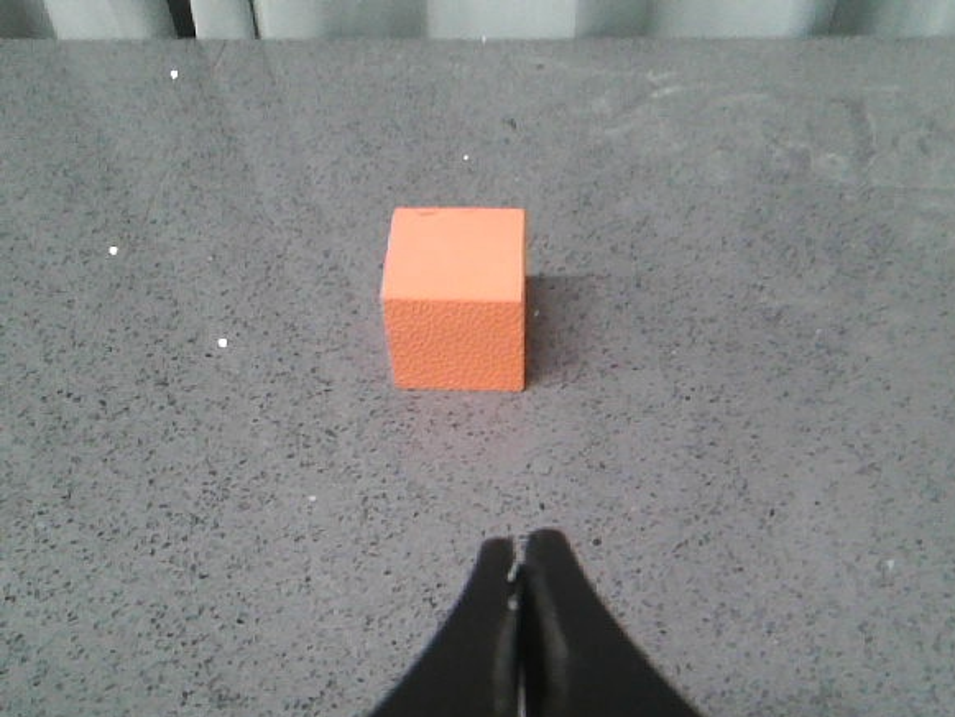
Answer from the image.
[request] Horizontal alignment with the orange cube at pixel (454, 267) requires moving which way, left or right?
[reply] To line up with the orange cube at pixel (454, 267), the gripper must shift left.
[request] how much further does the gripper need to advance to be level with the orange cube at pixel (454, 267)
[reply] Only counting the approach direction, the orange cube at pixel (454, 267) is forward of the fingertip plane by 237 mm.
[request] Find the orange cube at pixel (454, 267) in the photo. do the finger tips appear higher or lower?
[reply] The finger tips are lower in the photo.
